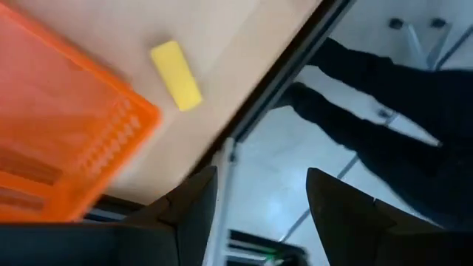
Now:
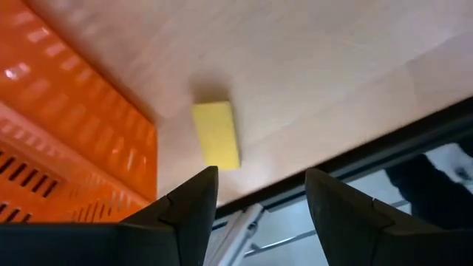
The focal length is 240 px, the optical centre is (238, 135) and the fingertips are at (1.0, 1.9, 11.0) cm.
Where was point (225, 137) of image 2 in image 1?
[184, 75]
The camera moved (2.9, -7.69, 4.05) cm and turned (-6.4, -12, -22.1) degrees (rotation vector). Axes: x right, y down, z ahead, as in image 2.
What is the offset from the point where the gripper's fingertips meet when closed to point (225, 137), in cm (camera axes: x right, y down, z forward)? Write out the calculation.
Same point in image 1: (184, 75)
Lens distortion: small
Without the rotation = (184, 75) rotated by (6.4, 12, 22.1) degrees = (265, 40)
Disparity in y = 40 − 137 = -97 px
Pixels from centre = 40 − 135 = -95 px
Depth = (focal length × move down − pixels from centre × move ahead) / disparity = (240 × (-7.69) − (-95) × 4.05) / (-97) = (-1845.6 − (-384.75)) / (-97) = -1460.85 / (-97) = 15.1 cm
Right of the camera = (x − centre x) × depth / focal length = (225 − 238) × 15.1 / 240 = -0.8 cm
Down from the camera = (y − centre y) × depth / focal length = (137 − 135) × 15.1 / 240 = 0.1 cm
From the fingertips = (right, down, depth) − fingertips = (-0.8, 0.1, 15.1) − (1.0, 1.9, 11.0) = (-1.8, -1.8, 4.1) cm
Is that point where the fingertips would close? no
